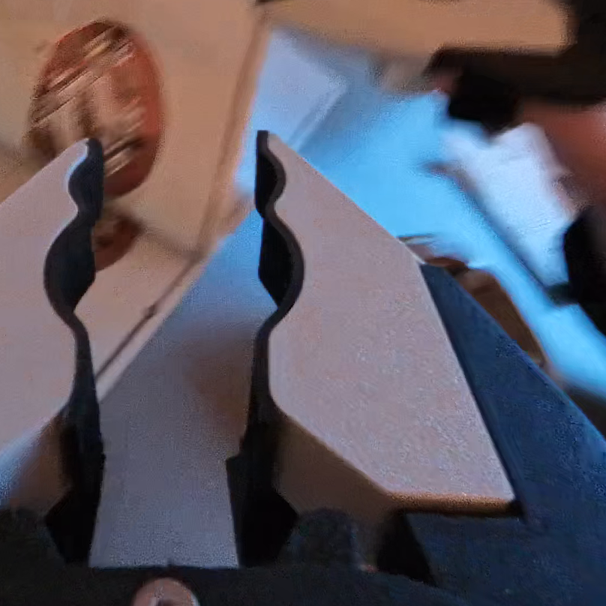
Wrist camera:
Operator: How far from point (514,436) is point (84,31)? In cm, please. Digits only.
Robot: 18.6
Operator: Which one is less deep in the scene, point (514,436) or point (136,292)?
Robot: point (514,436)
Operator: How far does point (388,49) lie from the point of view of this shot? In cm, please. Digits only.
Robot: 20.5
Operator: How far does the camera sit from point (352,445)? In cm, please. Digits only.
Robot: 7.4
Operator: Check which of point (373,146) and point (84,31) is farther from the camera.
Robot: point (373,146)
